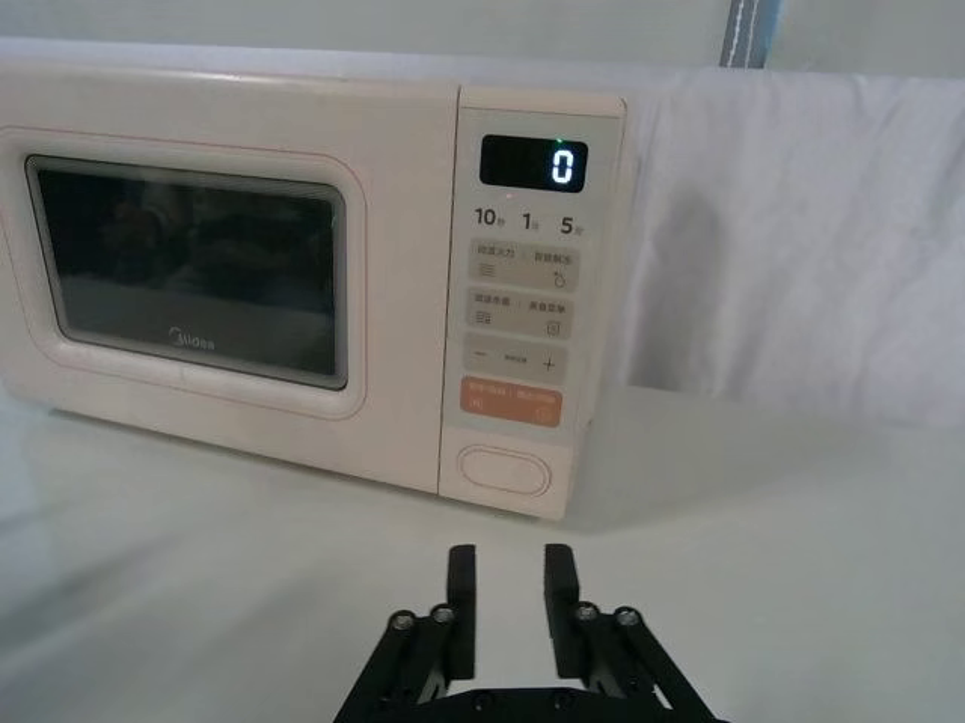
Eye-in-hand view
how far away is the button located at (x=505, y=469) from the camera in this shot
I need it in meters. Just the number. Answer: 0.357
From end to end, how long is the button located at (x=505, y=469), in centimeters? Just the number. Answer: 5.8
